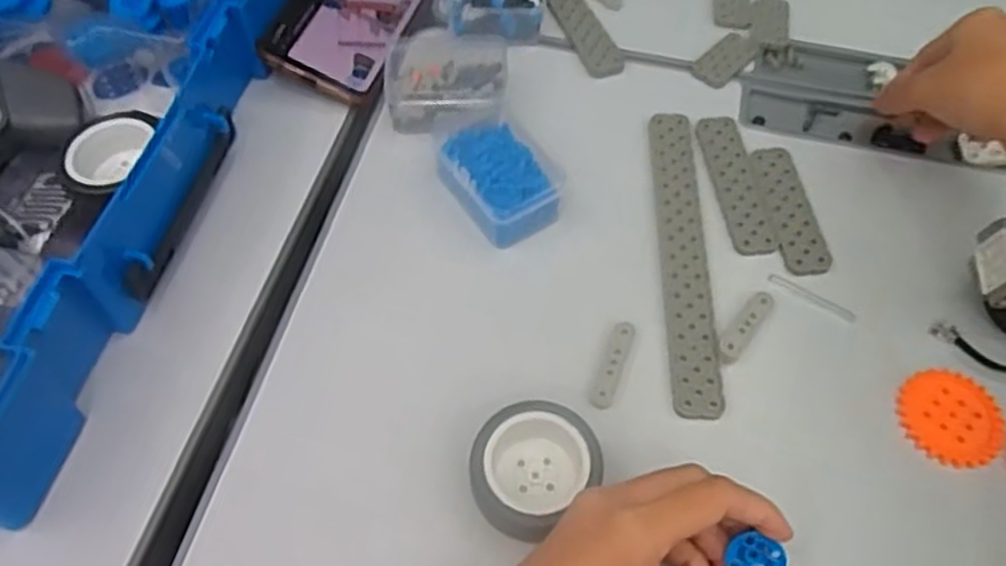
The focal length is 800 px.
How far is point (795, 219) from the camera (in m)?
0.467
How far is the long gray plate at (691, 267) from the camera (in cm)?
45.3
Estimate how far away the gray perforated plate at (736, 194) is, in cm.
47.9
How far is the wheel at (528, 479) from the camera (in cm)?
37.2
